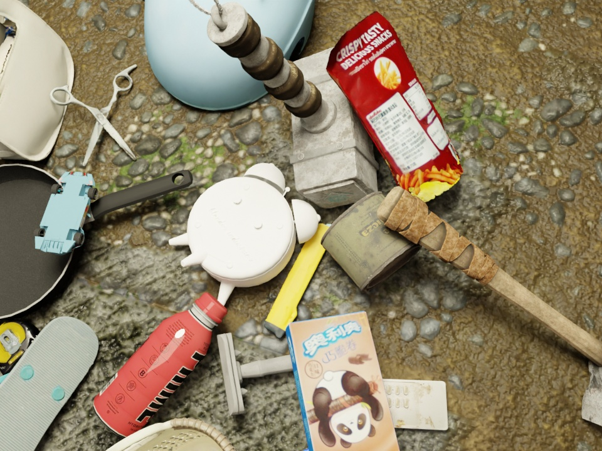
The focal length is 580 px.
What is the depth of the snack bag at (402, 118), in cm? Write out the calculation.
Opposite edges: (349, 29), (449, 189)
True size across the line of sight ≈ 21.1 cm
Size in the image = sqrt((449 - 349)^2 + (189 - 29)^2) = 189 px
Distance = focal length * true size / size in the image = 580 * 21.1 / 189 = 64.8 cm
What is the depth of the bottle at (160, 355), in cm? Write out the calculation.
Opposite edges: (217, 299), (106, 425)
True size across the line of sight ≈ 18.7 cm
Size in the image = sqrt((217 - 106)^2 + (425 - 299)^2) = 168 px
Distance = focal length * true size / size in the image = 580 * 18.7 / 168 = 64.6 cm
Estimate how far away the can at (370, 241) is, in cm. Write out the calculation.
Opposite edges: (321, 244), (384, 196)
True size across the line of sight ≈ 8.8 cm
Size in the image = sqrt((384 - 321)^2 + (244 - 196)^2) = 79 px
Distance = focal length * true size / size in the image = 580 * 8.8 / 79 = 64.6 cm
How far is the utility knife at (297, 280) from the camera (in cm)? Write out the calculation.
Opposite edges: (328, 224), (273, 333)
True size across the line of sight ≈ 14.4 cm
Size in the image = sqrt((328 - 273)^2 + (333 - 224)^2) = 122 px
Distance = focal length * true size / size in the image = 580 * 14.4 / 122 = 68.5 cm
